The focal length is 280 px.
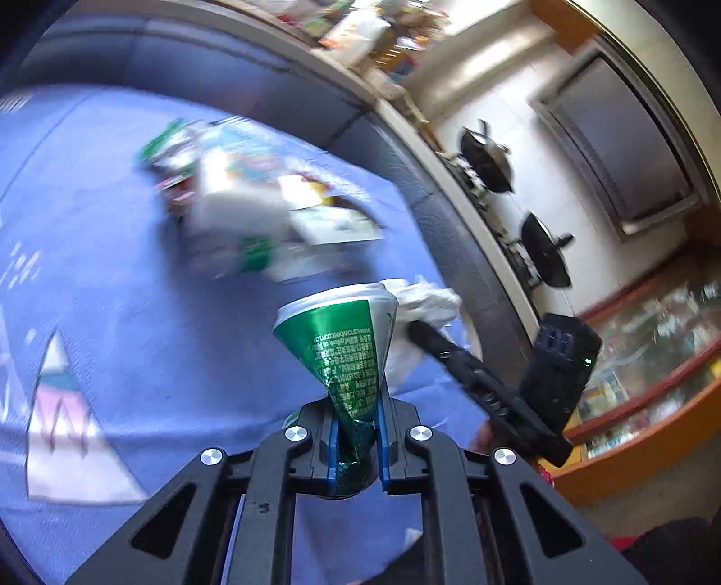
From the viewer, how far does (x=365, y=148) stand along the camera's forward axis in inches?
30.98

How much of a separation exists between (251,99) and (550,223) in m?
1.218

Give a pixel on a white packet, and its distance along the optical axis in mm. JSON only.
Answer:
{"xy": [234, 202], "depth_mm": 121}

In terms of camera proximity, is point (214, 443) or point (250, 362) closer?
point (214, 443)

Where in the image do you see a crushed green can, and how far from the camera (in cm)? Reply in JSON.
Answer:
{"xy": [342, 346], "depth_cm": 9.4}

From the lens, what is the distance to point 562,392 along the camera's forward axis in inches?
6.28

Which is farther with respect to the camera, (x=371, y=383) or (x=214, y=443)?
(x=214, y=443)

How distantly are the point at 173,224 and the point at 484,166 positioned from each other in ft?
3.018

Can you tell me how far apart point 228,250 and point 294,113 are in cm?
68.5

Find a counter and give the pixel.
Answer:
(405,117)

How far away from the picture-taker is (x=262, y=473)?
0.057 m

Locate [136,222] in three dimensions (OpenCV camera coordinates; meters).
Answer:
(-0.158, -0.063, 0.145)

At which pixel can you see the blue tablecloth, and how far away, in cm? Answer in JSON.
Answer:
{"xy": [135, 315], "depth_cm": 12.7}

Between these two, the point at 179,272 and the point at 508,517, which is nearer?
the point at 508,517

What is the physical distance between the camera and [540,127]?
33.05 inches

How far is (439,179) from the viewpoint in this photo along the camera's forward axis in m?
0.707

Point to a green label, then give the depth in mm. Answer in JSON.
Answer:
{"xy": [252, 256], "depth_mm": 160}

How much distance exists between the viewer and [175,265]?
0.159m

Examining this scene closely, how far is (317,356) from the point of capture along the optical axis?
0.305 ft

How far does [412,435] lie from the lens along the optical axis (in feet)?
0.244

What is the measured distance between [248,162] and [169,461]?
174 millimetres

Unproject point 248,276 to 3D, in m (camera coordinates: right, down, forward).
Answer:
(-0.085, -0.026, 0.204)
